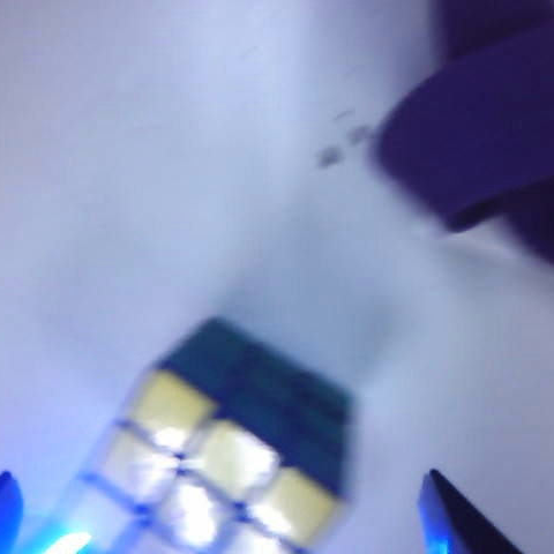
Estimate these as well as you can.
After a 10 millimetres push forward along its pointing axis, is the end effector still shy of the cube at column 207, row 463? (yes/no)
yes

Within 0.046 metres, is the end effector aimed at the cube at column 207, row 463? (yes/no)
yes

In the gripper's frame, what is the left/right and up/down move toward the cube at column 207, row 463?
8 millimetres left; 30 millimetres down

